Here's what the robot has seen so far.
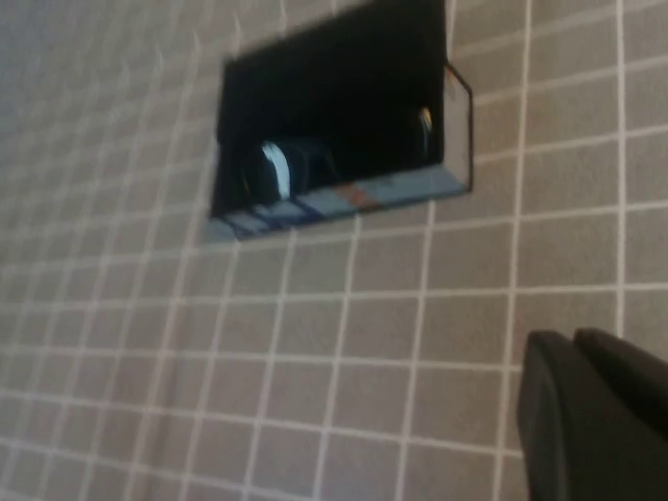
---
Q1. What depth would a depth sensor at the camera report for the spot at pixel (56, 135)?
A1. 67.5 centimeters.

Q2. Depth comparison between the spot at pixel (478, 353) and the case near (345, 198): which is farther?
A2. The case near (345, 198).

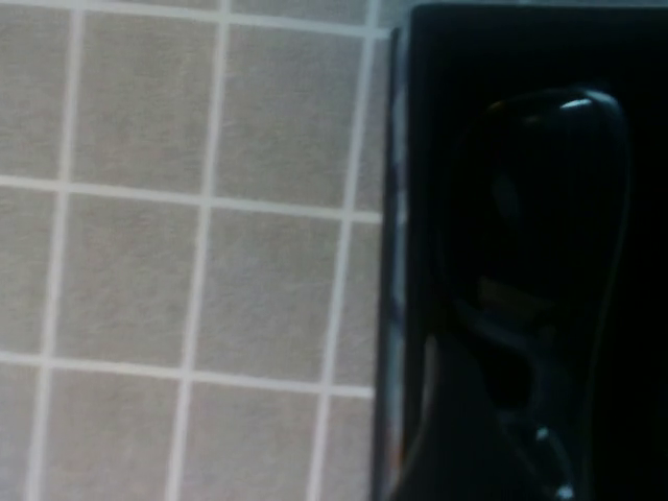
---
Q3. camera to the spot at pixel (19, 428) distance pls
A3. 19.4 centimeters.

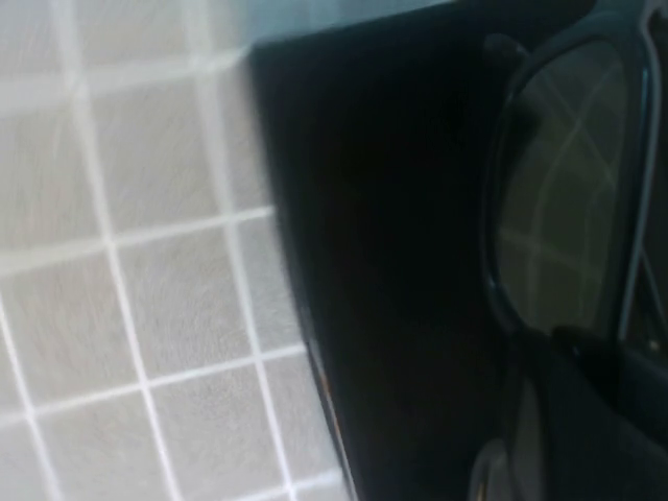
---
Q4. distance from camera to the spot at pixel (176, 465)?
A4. 23.7 centimeters.

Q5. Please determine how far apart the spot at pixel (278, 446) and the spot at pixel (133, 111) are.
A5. 13.2 centimeters.

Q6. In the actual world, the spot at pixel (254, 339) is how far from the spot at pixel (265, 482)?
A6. 5.5 centimeters.

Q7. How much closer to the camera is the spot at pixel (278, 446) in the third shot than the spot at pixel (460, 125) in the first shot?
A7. 12.4 centimeters.

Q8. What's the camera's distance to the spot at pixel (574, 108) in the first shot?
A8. 33.9 centimeters.

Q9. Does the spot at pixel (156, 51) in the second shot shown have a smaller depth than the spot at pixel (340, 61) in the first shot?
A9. Yes.

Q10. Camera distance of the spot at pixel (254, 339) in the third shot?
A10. 23.2 centimeters.

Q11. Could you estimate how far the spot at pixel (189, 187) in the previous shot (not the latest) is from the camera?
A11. 18.9 centimeters.

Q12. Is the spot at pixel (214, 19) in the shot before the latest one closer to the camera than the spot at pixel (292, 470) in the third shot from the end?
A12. Yes.

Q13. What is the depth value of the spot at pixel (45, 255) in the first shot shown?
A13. 60.9 centimeters.

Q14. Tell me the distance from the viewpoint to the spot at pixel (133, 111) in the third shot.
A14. 22.2 centimeters.

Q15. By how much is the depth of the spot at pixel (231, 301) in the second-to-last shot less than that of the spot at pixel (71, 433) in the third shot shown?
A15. 4.3 centimeters.

